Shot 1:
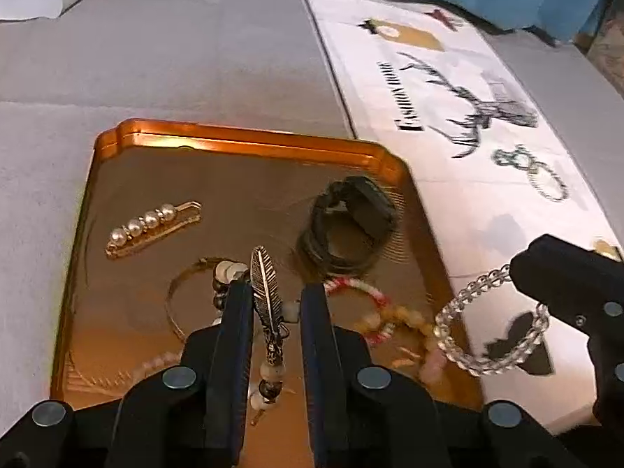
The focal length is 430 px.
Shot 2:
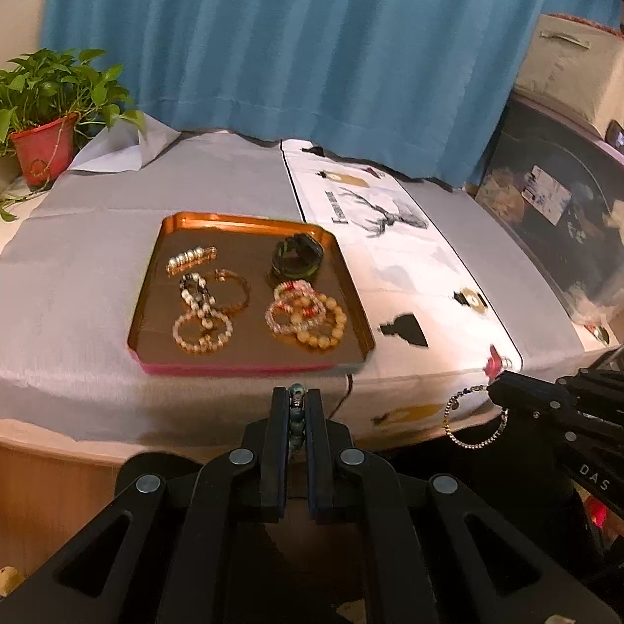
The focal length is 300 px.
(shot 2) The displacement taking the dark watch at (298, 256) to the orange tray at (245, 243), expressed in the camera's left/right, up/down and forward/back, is 2.9 inches to the left, 1.1 inches up and 1.2 inches forward.
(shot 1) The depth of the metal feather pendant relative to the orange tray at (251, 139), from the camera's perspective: closer.
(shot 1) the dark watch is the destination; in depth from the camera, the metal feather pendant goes farther
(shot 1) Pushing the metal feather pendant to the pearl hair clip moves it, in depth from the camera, farther
